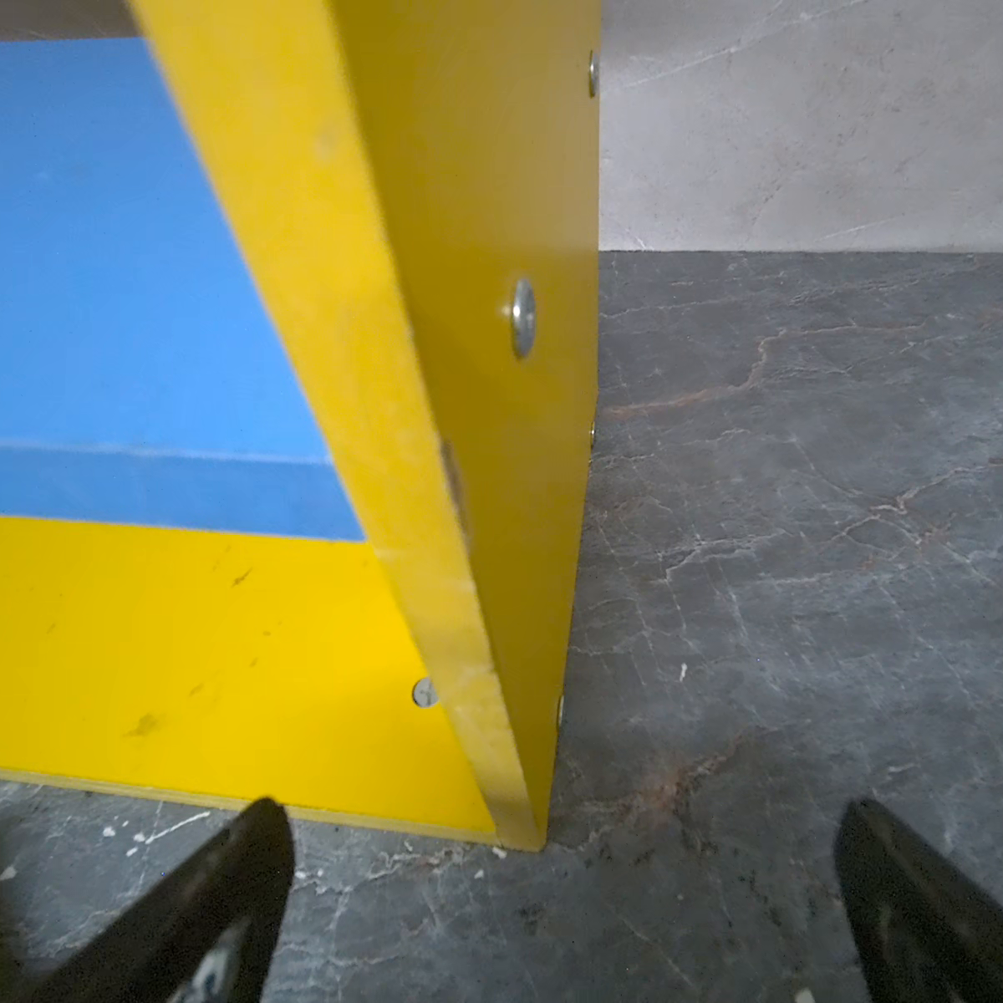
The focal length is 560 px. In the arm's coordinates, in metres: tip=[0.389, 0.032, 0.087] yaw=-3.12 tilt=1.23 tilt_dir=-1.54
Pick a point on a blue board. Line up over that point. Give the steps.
Blue board: at (46, 364)
Where the gripper would land: (566, 918)
Gap right in the picture ~ -0.066 m
Gap up in the picture ~ 0.036 m
Picture right, in the arm's axes = (cos(yaw), sin(yaw)) = (cos(-3.12), sin(-3.12)) = (-1.000, -0.022)
Picture up, in the arm's axes = (-sin(yaw), cos(yaw)) = (0.022, -1.000)
Move = gap right * picture right + gap up * picture up = -0.066 * (-1.000, -0.022) + 0.036 * (0.022, -1.000) = (0.067, -0.035) m
Target = tip + move = (0.389, 0.032) + (0.067, -0.035) = (0.456, -0.003) m
Length of the move = sqrt(0.067**2 + (-0.035)**2) = 0.076 m
Already lined up (within 0.02 m)? 0.076 >= 0.02, so no
